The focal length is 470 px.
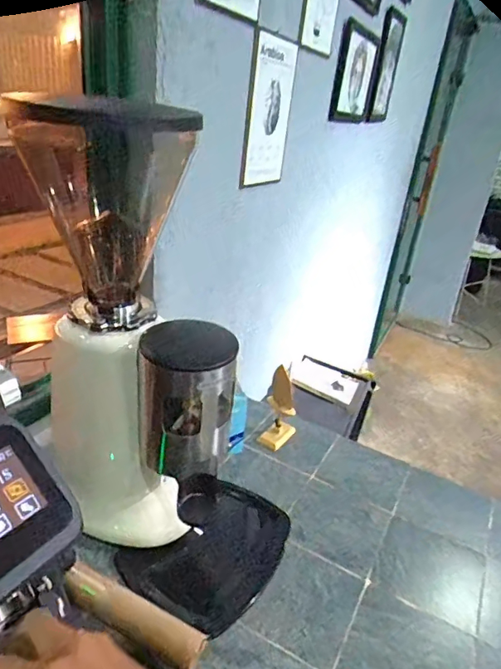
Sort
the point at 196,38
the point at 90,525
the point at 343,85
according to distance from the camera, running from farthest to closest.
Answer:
the point at 343,85 > the point at 196,38 > the point at 90,525

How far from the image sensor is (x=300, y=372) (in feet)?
5.537

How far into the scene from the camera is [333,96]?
1.396 m

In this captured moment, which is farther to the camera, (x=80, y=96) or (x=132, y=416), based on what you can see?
(x=80, y=96)

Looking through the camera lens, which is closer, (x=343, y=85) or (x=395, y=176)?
(x=343, y=85)

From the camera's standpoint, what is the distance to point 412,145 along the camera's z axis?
2647mm

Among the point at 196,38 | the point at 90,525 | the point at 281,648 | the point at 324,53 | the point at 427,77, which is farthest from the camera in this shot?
the point at 427,77

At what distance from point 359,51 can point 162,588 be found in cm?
146.0

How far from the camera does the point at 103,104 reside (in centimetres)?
74.0

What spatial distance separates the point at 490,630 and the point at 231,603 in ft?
1.151

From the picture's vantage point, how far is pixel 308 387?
1.642 meters

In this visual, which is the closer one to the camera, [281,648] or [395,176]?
[281,648]

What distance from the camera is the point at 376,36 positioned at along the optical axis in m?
1.454

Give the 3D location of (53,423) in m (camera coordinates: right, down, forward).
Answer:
(-0.281, 0.127, 0.676)

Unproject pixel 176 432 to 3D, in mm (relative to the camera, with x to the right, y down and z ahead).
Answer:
(-94, 124, 603)

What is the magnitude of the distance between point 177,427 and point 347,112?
1300 mm

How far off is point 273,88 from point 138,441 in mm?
822

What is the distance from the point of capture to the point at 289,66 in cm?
106.4

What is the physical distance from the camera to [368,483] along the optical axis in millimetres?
879

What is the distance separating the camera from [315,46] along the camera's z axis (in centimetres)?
118.7

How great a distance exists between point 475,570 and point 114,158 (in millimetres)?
867

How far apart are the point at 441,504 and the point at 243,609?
1.377 ft

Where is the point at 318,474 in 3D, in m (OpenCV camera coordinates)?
(0.125, 0.257, 0.874)
